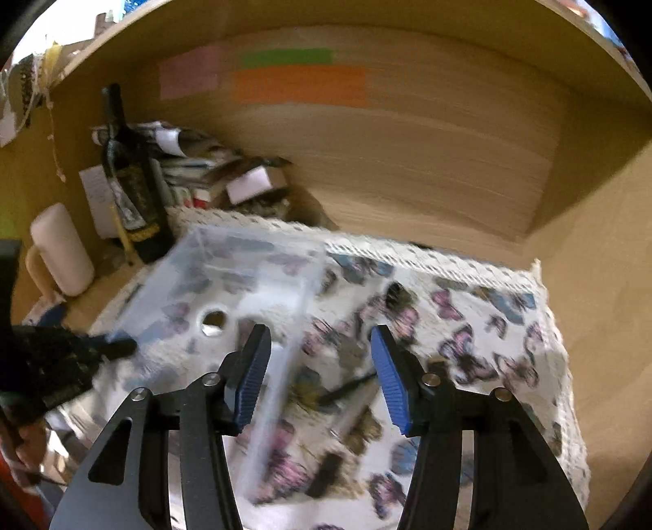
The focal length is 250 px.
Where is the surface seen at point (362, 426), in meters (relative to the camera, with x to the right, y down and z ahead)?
(0.037, 0.137, 0.189)

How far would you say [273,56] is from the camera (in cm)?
26.6

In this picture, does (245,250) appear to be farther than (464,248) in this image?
No

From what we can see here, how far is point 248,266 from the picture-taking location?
1.038 feet

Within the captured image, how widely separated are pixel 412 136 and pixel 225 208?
299mm

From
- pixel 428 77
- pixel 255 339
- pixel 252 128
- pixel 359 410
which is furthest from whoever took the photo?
pixel 252 128

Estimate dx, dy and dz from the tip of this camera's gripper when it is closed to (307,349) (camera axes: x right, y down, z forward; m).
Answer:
(-0.013, 0.043, 0.119)

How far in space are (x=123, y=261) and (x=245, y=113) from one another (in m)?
0.331

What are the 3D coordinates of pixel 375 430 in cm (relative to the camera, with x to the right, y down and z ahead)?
(4.9, 14.0, 18.5)

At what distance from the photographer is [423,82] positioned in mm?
247

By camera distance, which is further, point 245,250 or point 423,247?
point 423,247

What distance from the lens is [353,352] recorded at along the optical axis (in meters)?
0.246

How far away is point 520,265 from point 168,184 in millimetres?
589

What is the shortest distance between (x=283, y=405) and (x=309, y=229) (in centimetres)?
23.0

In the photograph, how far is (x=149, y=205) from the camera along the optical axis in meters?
0.296

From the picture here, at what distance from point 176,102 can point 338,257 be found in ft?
1.373

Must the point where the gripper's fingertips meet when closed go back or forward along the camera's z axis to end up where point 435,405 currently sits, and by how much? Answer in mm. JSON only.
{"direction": "back", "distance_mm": 67}

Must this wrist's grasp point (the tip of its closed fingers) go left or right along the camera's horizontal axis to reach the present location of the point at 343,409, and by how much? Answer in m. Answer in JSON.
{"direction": "right", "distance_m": 0.021}

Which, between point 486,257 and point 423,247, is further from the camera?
point 486,257

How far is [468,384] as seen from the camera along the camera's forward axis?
0.693ft

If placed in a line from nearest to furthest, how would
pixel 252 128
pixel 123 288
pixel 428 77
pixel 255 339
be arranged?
pixel 255 339 → pixel 428 77 → pixel 123 288 → pixel 252 128

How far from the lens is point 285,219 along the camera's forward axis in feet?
1.246

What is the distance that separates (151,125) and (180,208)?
0.143m

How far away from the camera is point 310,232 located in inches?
13.71

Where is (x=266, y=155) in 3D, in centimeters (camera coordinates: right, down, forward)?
(-8.8, -19.1, 38.2)

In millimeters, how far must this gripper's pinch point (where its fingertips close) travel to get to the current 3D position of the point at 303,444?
119

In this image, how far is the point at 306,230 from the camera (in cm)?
34.7
